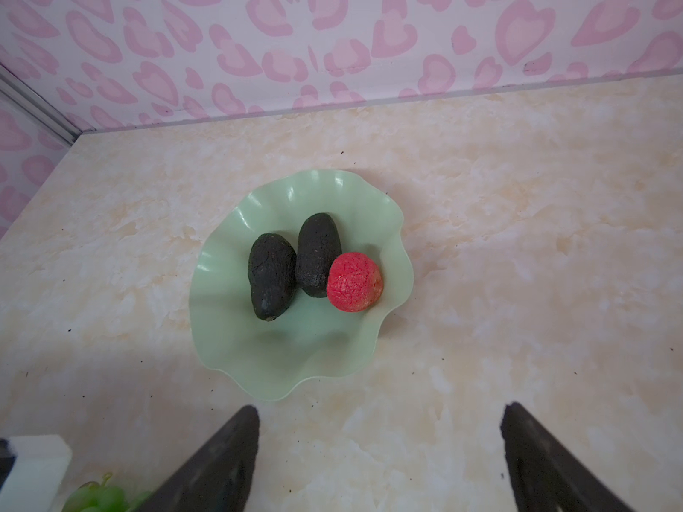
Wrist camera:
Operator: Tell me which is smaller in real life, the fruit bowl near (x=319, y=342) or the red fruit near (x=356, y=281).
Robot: the red fruit
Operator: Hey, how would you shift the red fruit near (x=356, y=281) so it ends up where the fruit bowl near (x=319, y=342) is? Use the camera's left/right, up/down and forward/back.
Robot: 41 millimetres to the left, 62 millimetres down and 36 millimetres forward
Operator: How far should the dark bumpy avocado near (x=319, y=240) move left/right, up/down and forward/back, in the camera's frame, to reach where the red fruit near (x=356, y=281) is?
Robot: 42 millimetres to the right, 37 millimetres down and 41 millimetres back
